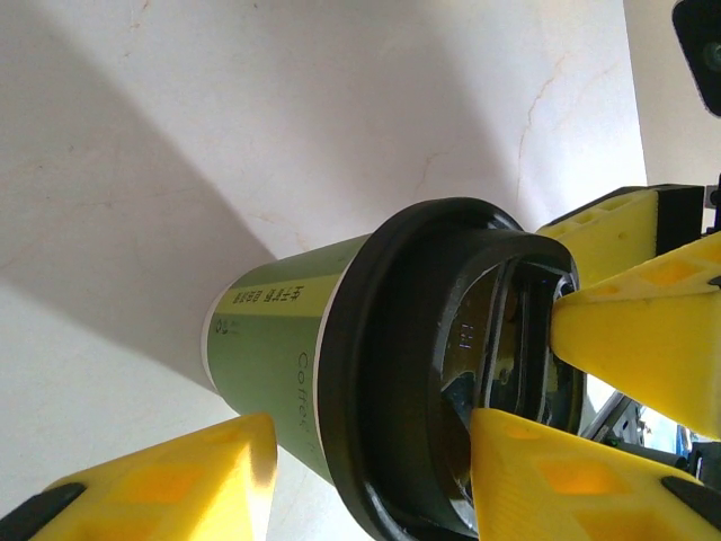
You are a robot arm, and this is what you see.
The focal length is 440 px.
Tell me the sideways offset of the coffee near (x=283, y=339) relative to the end effector. Answer in a sentence.

For the fingers to line up with the coffee near (x=283, y=339), the hand should shift 2.1 cm left.

Need depth of the coffee near (x=283, y=339) from the camera. Answer in a sentence.

The z-distance from the camera to the coffee near (x=283, y=339) is 11.2 cm.

